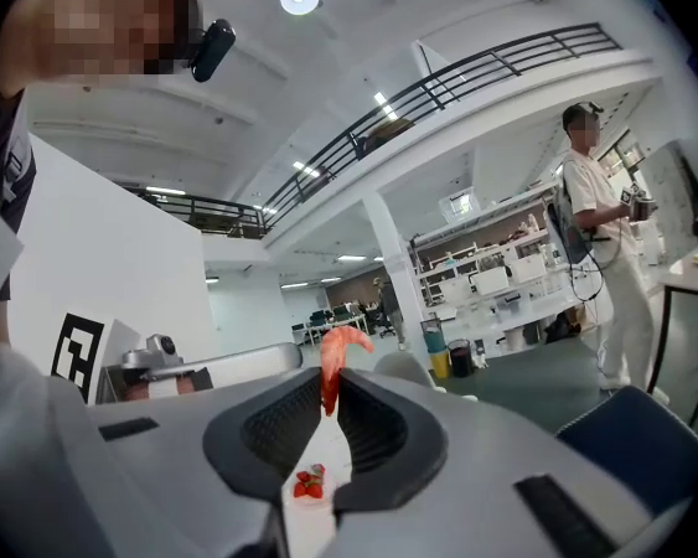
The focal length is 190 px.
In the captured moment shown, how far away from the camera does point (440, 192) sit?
3217 millimetres

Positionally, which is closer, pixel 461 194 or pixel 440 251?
pixel 461 194

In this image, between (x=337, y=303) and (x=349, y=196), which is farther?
(x=337, y=303)

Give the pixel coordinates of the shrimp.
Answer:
[337, 349]

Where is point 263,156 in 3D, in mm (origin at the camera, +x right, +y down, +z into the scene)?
(-1976, -2914, 3691)

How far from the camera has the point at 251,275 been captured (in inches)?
176.80

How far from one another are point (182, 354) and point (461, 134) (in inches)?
126.70

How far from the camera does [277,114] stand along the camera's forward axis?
124.62 inches

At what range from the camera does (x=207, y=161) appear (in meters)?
3.88

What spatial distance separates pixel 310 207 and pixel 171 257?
2.06 metres

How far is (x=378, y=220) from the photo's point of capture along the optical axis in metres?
2.26

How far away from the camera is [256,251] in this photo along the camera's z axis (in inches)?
133.21

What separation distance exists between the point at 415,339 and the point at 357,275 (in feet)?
16.68

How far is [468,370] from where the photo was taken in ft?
5.45

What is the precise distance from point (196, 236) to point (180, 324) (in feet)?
2.42

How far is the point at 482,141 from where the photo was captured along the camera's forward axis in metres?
1.63

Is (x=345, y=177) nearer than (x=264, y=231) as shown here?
Yes

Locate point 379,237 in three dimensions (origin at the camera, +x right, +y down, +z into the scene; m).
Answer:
(0.385, -0.512, 2.272)
